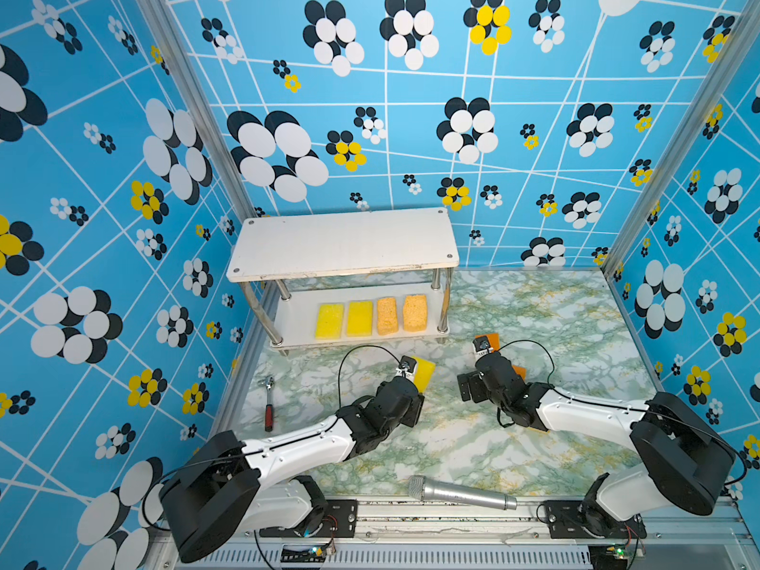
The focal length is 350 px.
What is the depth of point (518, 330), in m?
1.069
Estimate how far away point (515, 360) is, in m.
1.003
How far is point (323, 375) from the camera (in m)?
0.979
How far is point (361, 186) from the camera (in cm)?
102.9
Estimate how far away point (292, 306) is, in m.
1.076
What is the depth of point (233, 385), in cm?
101.4
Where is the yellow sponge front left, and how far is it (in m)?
(359, 313), 1.017 m
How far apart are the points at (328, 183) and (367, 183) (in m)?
0.111
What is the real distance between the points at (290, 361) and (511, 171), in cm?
84.2
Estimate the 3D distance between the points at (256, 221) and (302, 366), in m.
0.411
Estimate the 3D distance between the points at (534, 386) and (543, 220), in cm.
63.7
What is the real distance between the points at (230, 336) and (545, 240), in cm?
103.9
